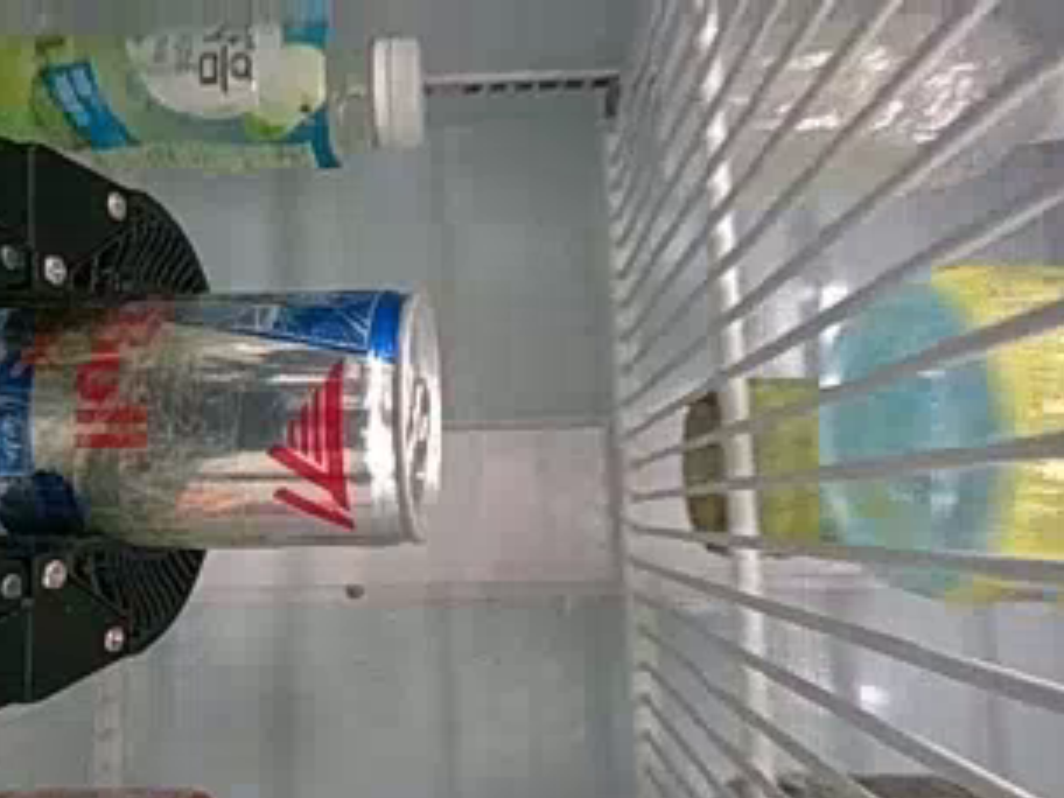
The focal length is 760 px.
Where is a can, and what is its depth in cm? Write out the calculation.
Location: (215, 421)
Edges: (127, 302), (127, 540)
Apparent span = 540 - 302 = 238 px
Actual span: about 4.5 cm
Depth = focal length * actual span / apparent span = 760 * 4.5 / 238 = 14.4 cm
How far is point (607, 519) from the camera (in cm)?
40.6
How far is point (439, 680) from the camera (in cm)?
41.3
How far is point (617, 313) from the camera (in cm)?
41.0
